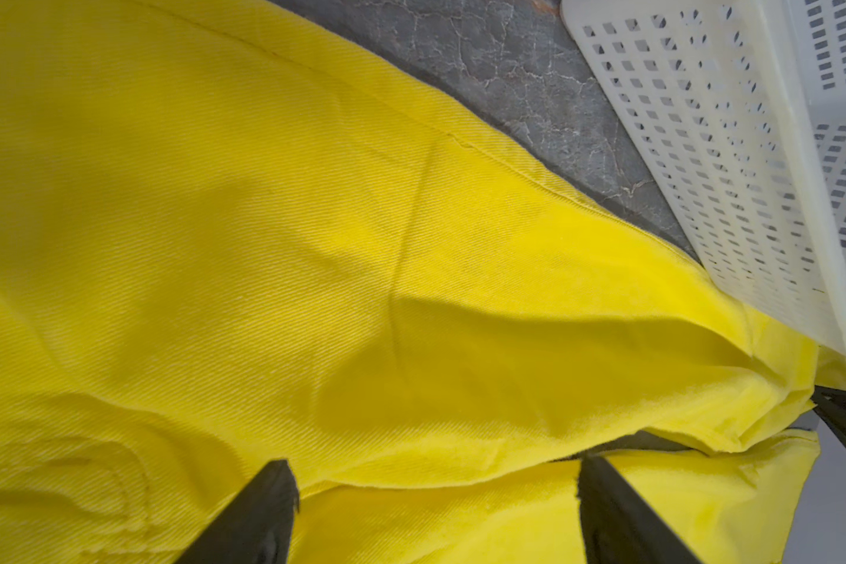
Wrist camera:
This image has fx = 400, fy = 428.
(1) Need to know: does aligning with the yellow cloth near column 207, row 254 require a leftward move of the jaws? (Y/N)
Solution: Y
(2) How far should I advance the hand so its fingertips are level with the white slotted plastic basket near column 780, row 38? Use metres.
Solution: 0.079 metres
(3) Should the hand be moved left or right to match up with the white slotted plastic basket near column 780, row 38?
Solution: Right
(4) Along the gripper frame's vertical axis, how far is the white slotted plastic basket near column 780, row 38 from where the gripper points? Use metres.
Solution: 0.090 metres up
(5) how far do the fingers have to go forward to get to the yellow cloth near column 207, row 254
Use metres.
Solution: 0.062 metres
